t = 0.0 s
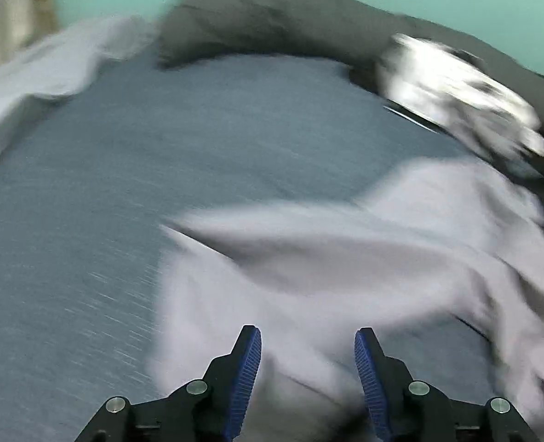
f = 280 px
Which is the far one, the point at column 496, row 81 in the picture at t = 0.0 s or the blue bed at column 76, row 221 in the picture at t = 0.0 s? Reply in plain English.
The point at column 496, row 81 in the picture at t = 0.0 s is the more distant one.
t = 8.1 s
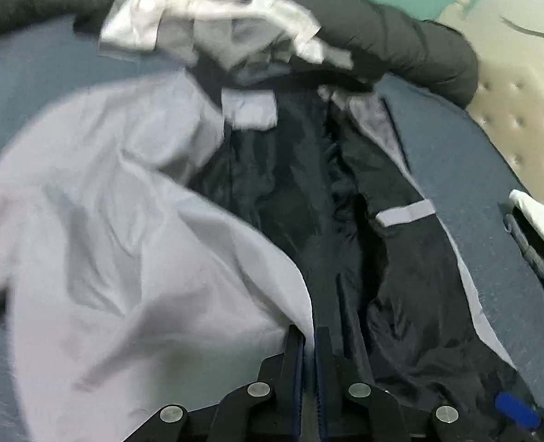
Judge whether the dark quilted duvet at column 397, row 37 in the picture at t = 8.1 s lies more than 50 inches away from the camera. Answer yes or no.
No.
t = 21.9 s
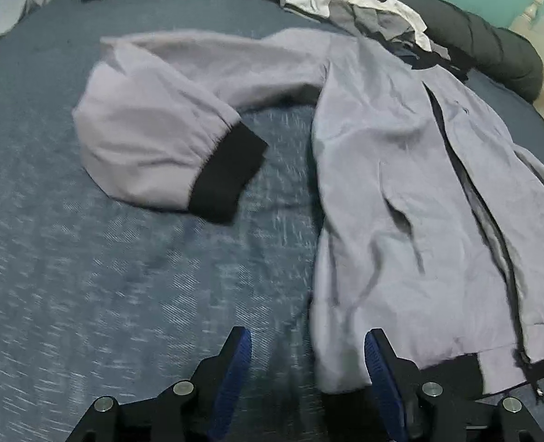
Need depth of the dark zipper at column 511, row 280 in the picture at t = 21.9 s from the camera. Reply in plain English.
Somewhere near 8.8 inches.
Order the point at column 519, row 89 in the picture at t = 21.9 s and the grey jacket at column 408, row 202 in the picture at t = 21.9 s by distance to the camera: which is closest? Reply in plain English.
The grey jacket at column 408, row 202 in the picture at t = 21.9 s is closer to the camera.
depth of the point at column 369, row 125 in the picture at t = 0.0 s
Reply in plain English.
It's about 18.2 inches away.
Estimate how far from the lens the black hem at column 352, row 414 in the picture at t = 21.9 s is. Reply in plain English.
Estimated at 6.0 inches.
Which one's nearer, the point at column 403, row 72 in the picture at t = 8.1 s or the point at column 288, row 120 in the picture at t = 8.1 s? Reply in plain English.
the point at column 288, row 120 in the picture at t = 8.1 s
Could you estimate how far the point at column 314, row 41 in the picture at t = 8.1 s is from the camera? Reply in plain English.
About 22.5 inches from the camera.
